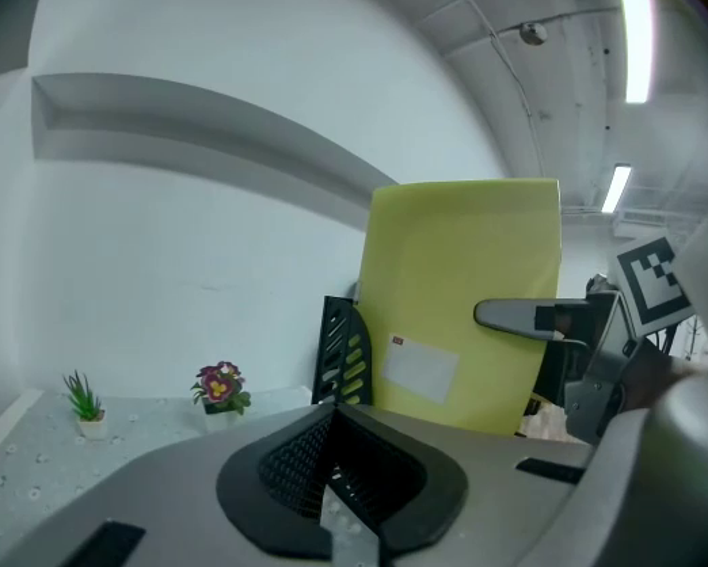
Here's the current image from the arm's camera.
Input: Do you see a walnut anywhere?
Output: no
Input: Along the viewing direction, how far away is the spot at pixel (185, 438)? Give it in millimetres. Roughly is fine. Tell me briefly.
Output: 248 mm.
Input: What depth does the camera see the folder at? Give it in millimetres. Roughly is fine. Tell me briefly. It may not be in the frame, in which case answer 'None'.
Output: The camera is 197 mm from the folder.
